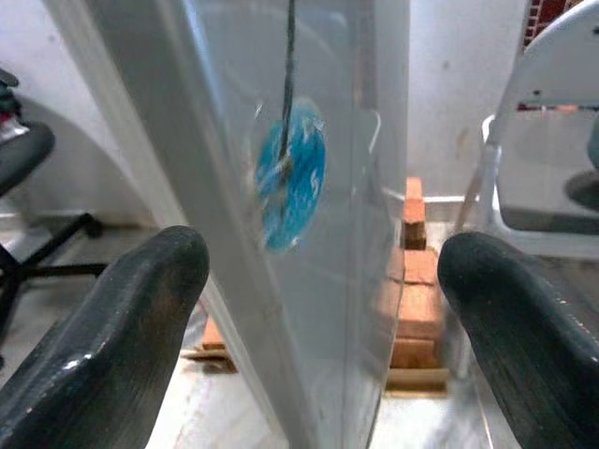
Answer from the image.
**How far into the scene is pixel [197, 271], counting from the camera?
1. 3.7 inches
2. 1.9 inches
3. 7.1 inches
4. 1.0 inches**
1

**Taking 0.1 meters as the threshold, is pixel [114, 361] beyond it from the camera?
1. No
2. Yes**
1

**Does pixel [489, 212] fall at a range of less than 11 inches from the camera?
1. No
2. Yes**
1

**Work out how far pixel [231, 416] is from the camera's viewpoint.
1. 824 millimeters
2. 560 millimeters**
1

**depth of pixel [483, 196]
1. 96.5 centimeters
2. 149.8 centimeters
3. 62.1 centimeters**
3

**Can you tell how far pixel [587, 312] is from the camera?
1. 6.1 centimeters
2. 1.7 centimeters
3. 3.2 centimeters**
1

